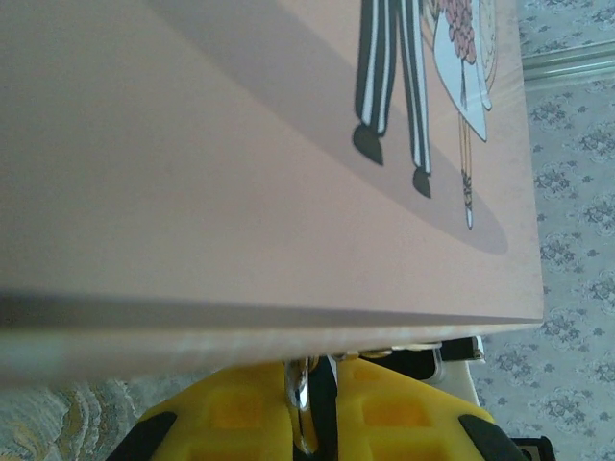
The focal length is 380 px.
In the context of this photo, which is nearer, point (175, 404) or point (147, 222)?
point (147, 222)

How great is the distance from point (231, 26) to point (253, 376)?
0.06 metres

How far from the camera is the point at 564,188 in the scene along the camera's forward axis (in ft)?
1.92

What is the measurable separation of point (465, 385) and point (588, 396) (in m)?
0.55

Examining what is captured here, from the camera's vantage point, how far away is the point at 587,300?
1.847 ft

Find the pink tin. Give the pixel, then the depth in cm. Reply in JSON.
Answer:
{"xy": [240, 173], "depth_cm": 4.4}

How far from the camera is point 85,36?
32mm

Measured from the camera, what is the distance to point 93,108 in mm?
32

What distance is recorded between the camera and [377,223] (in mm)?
65

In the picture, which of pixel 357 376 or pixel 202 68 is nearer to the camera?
pixel 202 68

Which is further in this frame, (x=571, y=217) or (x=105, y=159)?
(x=571, y=217)

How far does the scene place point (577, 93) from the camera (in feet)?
1.92

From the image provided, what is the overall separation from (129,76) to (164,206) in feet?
0.04

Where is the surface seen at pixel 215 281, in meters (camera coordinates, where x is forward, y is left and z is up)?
(0.040, 0.009, -0.005)

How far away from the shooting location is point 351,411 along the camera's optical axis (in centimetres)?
6.5

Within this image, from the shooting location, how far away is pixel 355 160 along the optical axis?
0.203 ft

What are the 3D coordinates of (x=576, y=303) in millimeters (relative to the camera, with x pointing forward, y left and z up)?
(569, -413, -112)

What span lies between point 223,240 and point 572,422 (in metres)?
0.73
